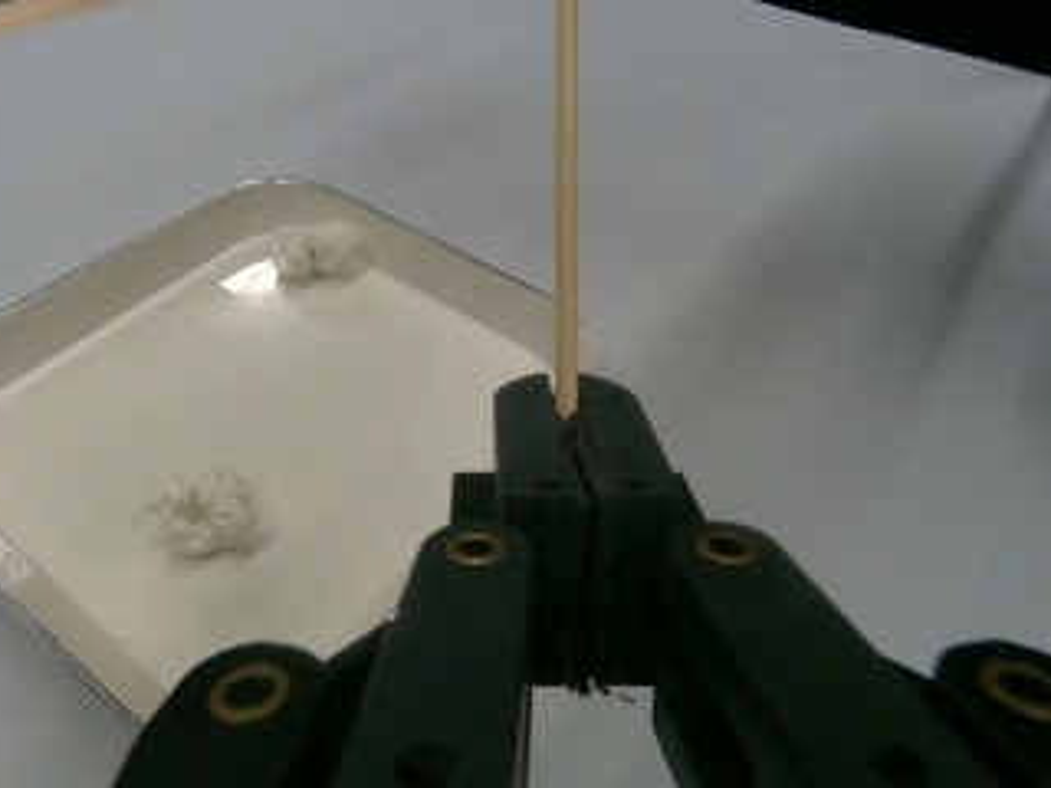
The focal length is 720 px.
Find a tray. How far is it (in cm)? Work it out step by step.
Pixel: (182, 366)
Endpoints: (23, 613), (414, 233)
Size in the image = √((414 − 23)² + (613 − 233)²) = 545 px
Physical size ≈ 15.0 cm
Depth = focal length × physical size ÷ size in the image = 720 × 15.0 ÷ 545 = 19.8 cm
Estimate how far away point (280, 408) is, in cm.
20.5
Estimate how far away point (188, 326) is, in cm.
22.6
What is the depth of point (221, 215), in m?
0.245
